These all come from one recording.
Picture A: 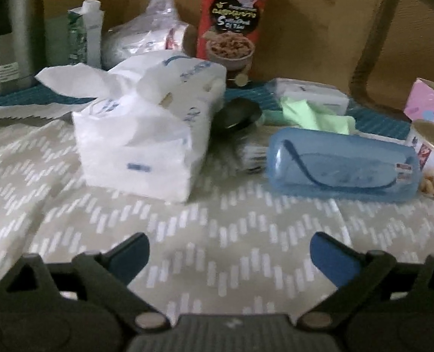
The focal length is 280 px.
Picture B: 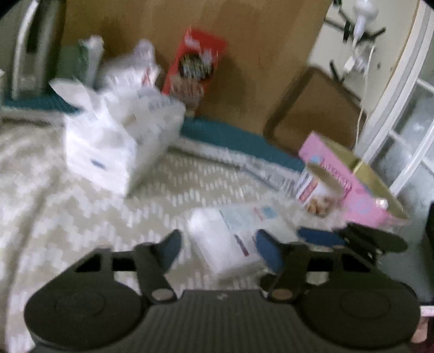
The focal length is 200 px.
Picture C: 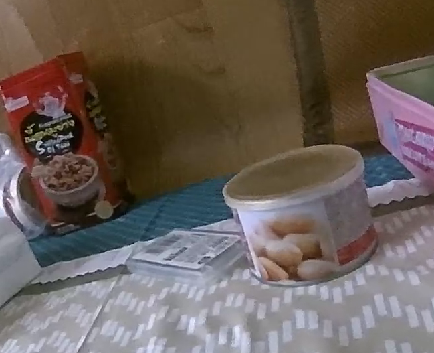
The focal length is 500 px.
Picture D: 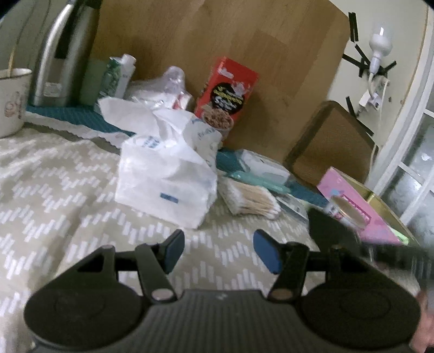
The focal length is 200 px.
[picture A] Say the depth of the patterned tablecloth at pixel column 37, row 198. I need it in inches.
Approximately 6.9 inches.

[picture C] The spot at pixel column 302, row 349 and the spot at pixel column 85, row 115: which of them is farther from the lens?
The spot at pixel column 85, row 115.

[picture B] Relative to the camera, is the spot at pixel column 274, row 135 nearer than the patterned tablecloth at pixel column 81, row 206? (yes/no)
No.

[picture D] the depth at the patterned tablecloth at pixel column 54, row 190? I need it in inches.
Approximately 5.2 inches.

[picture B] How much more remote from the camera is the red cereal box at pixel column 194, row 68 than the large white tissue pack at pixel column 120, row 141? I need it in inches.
Approximately 7.0 inches.

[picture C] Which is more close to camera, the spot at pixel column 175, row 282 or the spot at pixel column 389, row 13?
The spot at pixel column 175, row 282.

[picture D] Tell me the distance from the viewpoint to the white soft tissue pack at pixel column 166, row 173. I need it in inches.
Approximately 6.0 inches.

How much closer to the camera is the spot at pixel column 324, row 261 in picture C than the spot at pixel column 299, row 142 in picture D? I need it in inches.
11.3 inches.

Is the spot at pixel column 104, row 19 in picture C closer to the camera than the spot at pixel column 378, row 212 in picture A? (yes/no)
No.

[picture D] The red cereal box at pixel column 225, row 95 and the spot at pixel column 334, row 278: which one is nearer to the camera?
The spot at pixel column 334, row 278.

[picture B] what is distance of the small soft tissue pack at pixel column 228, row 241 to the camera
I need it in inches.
Approximately 5.9 inches.

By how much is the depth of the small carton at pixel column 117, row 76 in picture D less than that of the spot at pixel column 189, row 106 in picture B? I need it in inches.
3.3 inches.

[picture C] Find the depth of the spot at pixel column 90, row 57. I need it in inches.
Approximately 22.3 inches.

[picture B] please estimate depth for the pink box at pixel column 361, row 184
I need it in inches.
Approximately 12.2 inches.

